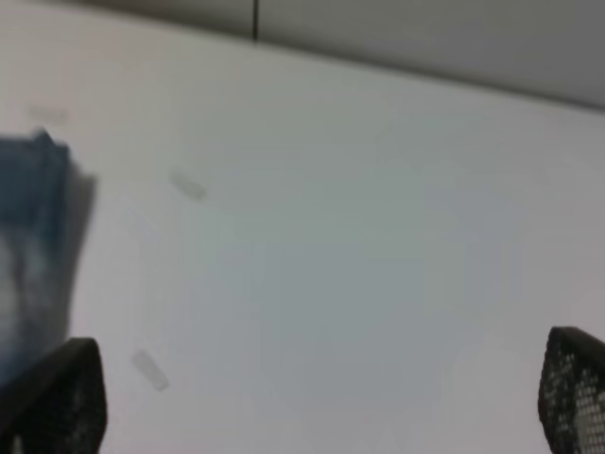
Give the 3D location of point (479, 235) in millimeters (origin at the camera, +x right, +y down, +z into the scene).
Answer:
(145, 6, 478)

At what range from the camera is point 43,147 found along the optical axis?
409mm

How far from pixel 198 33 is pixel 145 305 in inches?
10.37

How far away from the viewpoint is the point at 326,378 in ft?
1.33

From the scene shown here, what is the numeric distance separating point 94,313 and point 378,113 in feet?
0.96

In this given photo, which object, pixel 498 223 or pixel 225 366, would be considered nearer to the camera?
pixel 225 366

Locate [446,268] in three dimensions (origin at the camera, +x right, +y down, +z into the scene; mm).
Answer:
(113, 32, 459)

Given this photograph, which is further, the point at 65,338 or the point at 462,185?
the point at 462,185

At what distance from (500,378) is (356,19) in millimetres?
322

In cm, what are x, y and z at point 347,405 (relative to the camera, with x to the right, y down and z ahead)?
(3.0, 12.2, 39.9)

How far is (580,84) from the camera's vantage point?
0.54 m

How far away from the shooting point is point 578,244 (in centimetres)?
48.7

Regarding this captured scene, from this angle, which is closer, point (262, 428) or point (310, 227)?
point (262, 428)

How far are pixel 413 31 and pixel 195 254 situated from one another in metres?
0.28

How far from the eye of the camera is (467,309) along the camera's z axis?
445mm

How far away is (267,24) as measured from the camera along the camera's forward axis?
541mm

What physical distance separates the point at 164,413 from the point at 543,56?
0.43 m

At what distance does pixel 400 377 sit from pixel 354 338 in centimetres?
4.3

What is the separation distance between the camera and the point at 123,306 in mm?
408

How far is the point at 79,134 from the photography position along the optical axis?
465 millimetres

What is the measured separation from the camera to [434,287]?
1.477 ft
